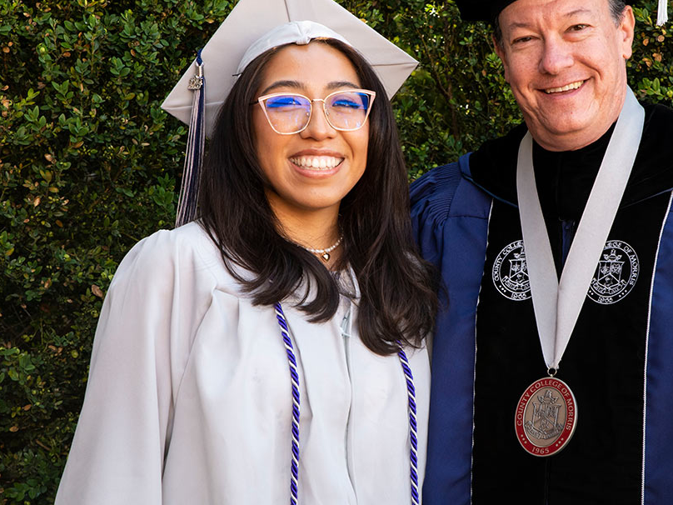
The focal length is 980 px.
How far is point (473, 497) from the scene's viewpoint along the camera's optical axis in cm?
254

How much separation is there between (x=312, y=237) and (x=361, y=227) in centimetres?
15

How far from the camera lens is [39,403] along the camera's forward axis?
3237 mm

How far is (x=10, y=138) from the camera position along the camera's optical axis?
3175mm

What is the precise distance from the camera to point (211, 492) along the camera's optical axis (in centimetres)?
224

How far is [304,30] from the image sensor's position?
2549mm

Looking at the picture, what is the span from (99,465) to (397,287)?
859 millimetres

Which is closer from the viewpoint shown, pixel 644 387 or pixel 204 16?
pixel 644 387

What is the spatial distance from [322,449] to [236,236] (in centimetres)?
57

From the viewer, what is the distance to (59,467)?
3.29 m

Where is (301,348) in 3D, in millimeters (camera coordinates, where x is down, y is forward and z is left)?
(229, 2350, 81)

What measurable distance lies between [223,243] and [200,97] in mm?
468

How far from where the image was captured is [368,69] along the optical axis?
259 cm

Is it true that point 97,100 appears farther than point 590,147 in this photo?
Yes

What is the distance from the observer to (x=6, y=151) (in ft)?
10.7

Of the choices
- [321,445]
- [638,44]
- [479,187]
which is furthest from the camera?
[638,44]

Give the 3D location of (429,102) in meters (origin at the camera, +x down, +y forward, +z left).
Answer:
(-0.61, 3.95, -0.38)

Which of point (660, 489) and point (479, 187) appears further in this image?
point (479, 187)

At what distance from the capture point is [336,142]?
249cm

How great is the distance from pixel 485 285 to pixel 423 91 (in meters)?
1.49

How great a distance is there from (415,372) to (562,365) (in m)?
0.38

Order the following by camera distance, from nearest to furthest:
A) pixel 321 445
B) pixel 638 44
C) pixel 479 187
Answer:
pixel 321 445
pixel 479 187
pixel 638 44

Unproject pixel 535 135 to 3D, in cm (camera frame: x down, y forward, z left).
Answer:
(-33, 272, -56)
